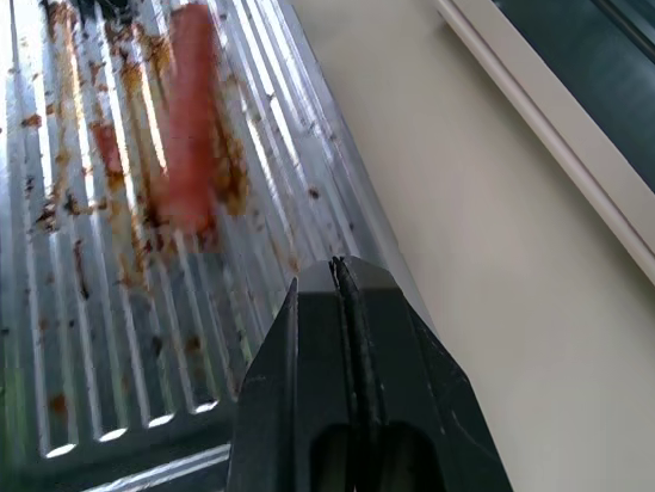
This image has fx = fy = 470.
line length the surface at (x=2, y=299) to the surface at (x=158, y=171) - 3 in
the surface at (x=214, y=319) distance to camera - 7 in
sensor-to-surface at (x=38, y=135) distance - 7 in
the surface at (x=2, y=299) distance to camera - 6 in
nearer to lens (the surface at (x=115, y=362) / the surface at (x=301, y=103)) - The surface at (x=115, y=362)
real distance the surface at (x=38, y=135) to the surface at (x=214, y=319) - 4 in
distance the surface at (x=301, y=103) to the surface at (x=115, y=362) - 5 in
